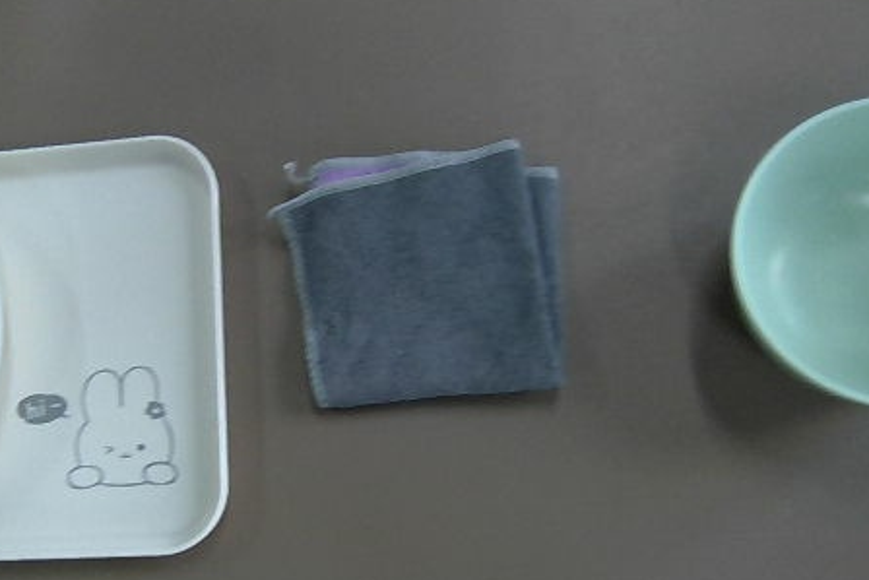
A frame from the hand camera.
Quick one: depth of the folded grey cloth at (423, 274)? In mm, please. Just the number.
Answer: 444
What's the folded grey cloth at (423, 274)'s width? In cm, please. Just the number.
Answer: 13.1
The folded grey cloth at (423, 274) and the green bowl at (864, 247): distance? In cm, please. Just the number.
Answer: 20.3
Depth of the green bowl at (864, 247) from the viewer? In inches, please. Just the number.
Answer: 16.2
